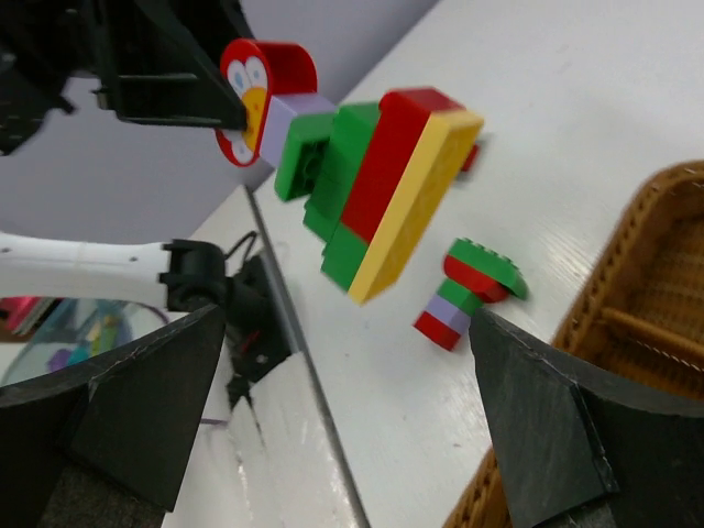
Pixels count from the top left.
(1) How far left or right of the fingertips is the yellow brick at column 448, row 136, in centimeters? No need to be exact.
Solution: right by 4 cm
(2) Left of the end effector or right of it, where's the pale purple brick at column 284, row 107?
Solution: left
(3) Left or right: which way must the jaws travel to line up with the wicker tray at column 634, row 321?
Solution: right
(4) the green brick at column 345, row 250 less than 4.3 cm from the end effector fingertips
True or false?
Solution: false
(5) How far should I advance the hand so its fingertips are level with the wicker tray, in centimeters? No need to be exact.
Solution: approx. 6 cm
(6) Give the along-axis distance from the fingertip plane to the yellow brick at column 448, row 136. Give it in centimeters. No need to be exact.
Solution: approx. 5 cm
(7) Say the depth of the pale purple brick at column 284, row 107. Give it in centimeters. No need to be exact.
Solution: approx. 20 cm
